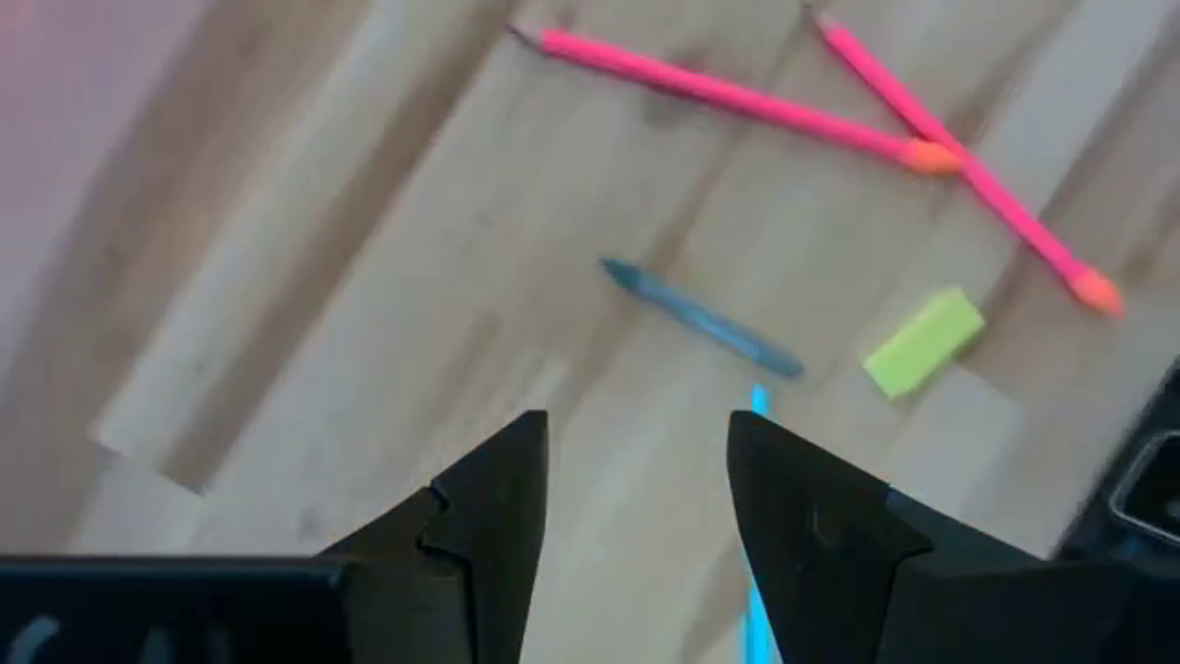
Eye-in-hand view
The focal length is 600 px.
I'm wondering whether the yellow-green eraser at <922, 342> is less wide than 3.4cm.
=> yes
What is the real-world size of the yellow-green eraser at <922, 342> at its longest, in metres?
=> Around 0.052m, longest side.
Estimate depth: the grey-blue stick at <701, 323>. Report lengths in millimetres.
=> The grey-blue stick at <701, 323> sits about 232mm away.
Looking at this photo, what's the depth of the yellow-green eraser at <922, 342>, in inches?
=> Depth: 9.6in.
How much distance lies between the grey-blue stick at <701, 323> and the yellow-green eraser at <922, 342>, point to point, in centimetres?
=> It comes to 9.4cm.
